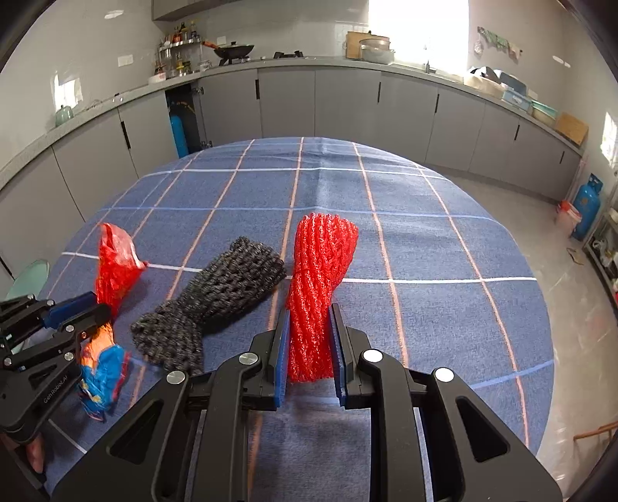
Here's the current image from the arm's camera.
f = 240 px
In this image, the depth of pixel 273,140 is roughly 393 millimetres.
From the lens, pixel 131,249 is about 159 millimetres away.
Seen from the camera, pixel 208,274 lies at a depth of 150 millimetres.
Pixel 308,317 lies at roughly 115 millimetres from the camera.
The distance from the camera to pixel 136,274 is 151 millimetres.
Pixel 466,352 has a depth from the camera of 128 millimetres.
The segment joining pixel 324,93 and pixel 308,317 has a length of 1633 millimetres.
